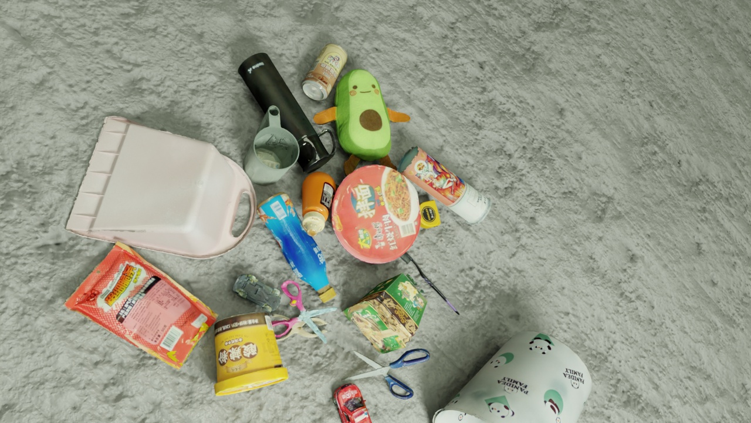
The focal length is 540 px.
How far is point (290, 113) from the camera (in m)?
1.02
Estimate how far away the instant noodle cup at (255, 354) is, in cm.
89.6
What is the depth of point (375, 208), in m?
1.04
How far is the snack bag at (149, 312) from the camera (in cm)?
87.2
